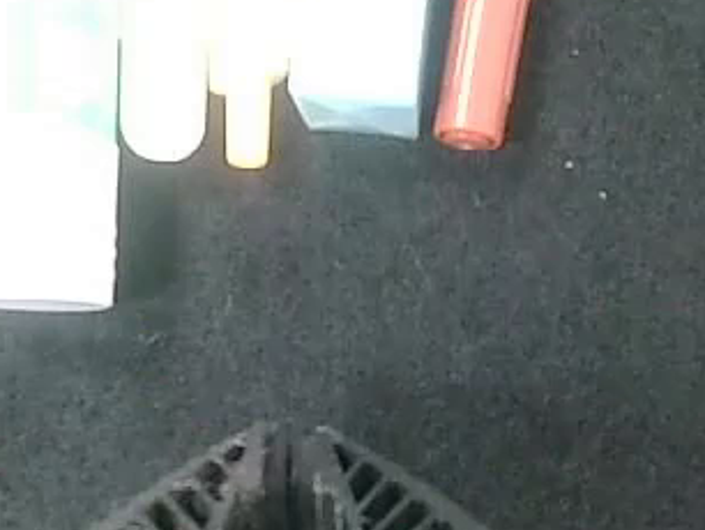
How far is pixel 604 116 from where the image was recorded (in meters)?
0.166

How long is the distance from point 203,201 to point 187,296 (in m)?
0.015

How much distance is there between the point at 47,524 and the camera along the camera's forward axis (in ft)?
0.538

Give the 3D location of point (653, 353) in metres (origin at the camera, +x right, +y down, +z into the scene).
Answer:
(0.048, 0.014, 0.163)

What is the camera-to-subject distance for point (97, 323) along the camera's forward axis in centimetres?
16.7

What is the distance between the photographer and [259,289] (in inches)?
6.55

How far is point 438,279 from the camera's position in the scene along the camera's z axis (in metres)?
0.165

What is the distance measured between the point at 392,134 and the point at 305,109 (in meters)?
0.016

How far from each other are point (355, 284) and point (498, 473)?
0.124ft

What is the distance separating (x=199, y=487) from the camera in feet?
0.386

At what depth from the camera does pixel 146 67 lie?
0.508 ft

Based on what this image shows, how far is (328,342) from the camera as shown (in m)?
0.165

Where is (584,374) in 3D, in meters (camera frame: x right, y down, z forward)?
(0.037, 0.017, 0.163)

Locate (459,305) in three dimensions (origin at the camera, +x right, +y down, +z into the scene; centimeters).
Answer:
(1.7, 0.6, 16.5)

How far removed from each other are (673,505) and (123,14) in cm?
11.3

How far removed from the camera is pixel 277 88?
6.51 inches

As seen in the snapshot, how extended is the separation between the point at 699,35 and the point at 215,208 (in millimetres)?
82

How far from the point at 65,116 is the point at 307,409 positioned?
5.7 cm
